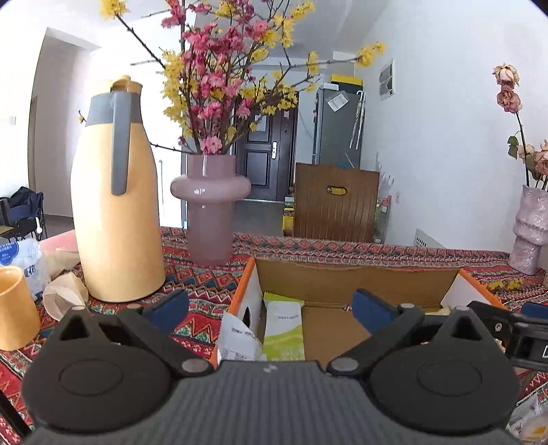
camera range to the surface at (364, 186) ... 1.104 m
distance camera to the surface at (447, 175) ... 1.108 m
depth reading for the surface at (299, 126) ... 4.376 m
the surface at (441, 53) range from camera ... 0.965 m
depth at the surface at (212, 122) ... 0.353 m
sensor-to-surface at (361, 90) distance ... 2.629 m
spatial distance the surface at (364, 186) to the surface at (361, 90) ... 2.217 m
